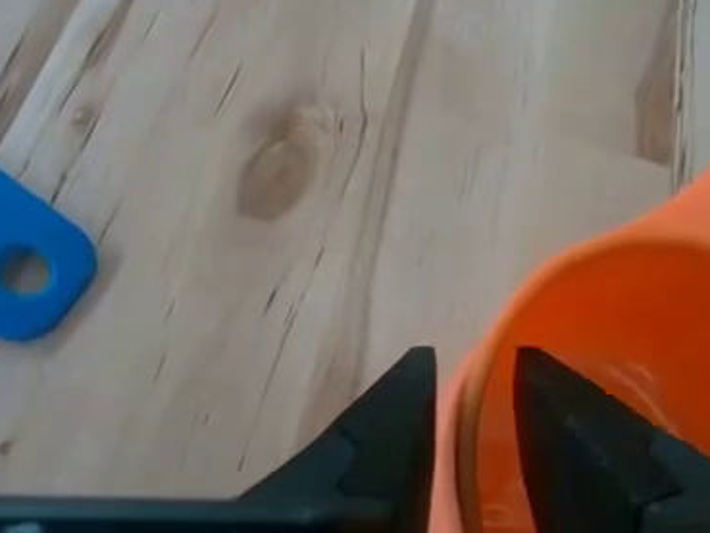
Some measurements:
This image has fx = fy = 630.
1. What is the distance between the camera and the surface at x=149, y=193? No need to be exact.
The distance from the camera to the surface at x=149, y=193 is 0.16 m.
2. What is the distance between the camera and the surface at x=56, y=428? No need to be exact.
The distance from the camera to the surface at x=56, y=428 is 0.14 m.
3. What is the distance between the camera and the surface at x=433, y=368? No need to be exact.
The distance from the camera to the surface at x=433, y=368 is 0.09 m.
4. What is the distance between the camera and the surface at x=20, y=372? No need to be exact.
The distance from the camera to the surface at x=20, y=372 is 0.14 m.
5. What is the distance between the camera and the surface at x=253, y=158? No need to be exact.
The distance from the camera to the surface at x=253, y=158 is 0.17 m.
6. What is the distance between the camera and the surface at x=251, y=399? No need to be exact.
The distance from the camera to the surface at x=251, y=399 is 0.15 m.
